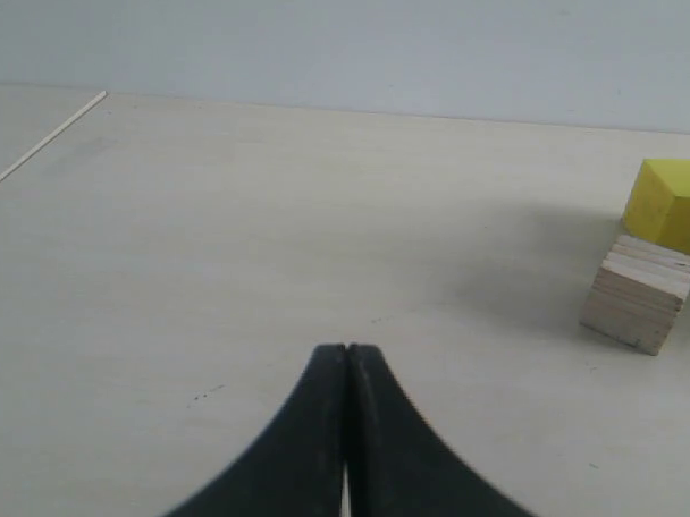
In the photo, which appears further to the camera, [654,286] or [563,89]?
[563,89]

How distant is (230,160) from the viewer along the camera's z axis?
558mm

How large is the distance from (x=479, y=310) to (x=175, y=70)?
47.3cm

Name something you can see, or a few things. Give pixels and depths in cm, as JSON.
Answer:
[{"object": "smaller wooden cube", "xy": [642, 290], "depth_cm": 34.4}, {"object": "yellow cube", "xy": [673, 202], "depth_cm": 40.9}]

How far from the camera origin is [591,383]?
1.126 feet

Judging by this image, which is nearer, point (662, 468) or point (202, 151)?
point (662, 468)

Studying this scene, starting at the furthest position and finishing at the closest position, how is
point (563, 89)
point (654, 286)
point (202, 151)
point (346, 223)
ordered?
1. point (563, 89)
2. point (202, 151)
3. point (346, 223)
4. point (654, 286)

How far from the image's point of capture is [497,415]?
1.060 ft

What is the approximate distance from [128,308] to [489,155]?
384mm

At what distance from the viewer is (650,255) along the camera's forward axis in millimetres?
365

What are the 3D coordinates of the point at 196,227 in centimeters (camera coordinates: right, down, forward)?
(-12.3, -2.6, 46.4)

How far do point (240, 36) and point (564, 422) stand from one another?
51.7cm

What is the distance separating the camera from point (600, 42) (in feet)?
1.937

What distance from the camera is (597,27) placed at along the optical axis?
58.2 centimetres

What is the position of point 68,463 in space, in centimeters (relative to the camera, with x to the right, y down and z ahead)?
(-14.2, 10.5, 29.4)

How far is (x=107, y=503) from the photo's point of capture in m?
0.278

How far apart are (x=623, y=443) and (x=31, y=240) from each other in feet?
1.423

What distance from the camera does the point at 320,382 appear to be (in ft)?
0.320
